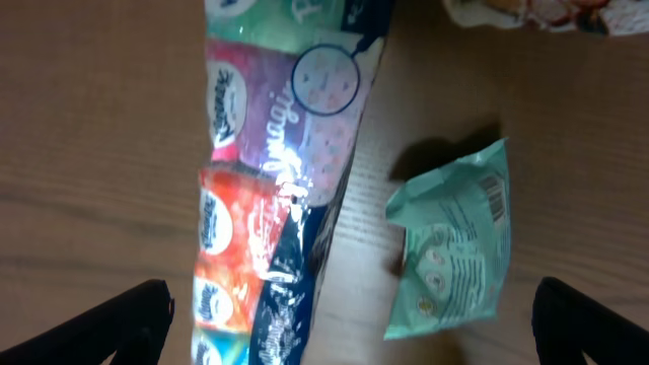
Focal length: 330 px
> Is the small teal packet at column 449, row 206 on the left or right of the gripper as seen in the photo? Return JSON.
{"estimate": "right"}
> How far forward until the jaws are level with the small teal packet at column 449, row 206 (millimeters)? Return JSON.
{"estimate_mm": 75}
